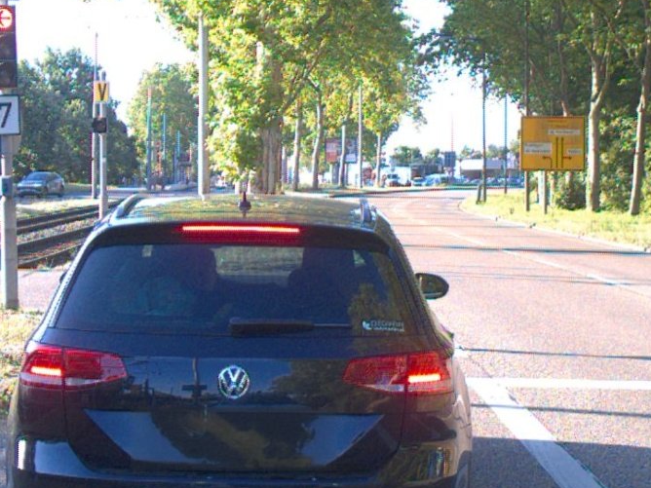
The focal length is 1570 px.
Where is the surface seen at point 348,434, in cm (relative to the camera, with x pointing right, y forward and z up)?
(8, 541, -62)

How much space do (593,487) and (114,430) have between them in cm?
351

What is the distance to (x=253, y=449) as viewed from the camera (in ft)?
17.9

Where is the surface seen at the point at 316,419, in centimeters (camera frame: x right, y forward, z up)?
(-3, 546, -58)

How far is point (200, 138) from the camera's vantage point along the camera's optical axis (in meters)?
43.3

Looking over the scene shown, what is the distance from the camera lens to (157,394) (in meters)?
5.40

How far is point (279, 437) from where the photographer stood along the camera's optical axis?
5.45 metres

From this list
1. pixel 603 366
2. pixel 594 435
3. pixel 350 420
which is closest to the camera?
pixel 350 420

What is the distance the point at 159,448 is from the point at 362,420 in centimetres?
70

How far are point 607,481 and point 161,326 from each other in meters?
3.66

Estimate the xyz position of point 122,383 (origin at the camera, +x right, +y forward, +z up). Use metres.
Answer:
(-0.69, 5.38, -0.45)

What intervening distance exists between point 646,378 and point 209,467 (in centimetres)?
799

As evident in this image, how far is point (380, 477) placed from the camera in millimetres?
5504

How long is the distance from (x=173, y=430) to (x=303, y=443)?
453 mm

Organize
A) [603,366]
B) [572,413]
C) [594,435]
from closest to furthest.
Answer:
[594,435] → [572,413] → [603,366]

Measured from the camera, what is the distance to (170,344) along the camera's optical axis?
5.36 m

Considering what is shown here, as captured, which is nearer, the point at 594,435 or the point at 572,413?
the point at 594,435

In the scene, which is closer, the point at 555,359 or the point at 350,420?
the point at 350,420

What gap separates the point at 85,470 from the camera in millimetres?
5376

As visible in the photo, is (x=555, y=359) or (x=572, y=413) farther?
(x=555, y=359)

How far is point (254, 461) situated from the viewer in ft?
17.6

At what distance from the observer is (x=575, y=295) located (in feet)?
72.6

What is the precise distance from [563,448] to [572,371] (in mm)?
3951
